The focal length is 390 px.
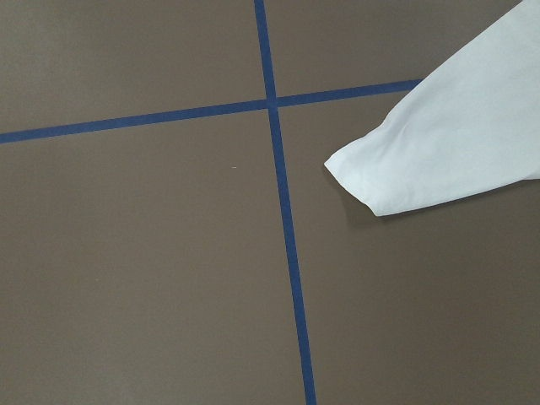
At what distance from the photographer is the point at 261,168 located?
39.0cm

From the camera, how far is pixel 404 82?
0.393m

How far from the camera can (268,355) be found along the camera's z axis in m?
0.382

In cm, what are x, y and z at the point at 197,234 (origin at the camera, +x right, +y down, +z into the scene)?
(-7.3, 3.0, 38.8)

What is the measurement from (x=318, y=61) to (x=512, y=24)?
7.84 inches

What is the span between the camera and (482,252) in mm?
384

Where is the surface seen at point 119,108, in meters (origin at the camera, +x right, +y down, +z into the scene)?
(-0.152, -0.097, 0.394)

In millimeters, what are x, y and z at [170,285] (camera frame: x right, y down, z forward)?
(-98, 79, 386)

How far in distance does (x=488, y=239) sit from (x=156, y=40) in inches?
15.17

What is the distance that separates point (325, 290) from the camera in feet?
1.261

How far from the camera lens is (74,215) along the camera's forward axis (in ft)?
1.279

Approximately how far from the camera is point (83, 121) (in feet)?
1.293

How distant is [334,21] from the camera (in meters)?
0.396

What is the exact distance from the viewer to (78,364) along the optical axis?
0.383 meters

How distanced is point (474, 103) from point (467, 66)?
0.038m

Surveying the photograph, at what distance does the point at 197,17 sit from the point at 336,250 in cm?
27.3

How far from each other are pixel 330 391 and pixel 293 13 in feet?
1.236

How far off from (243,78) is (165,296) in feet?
0.754
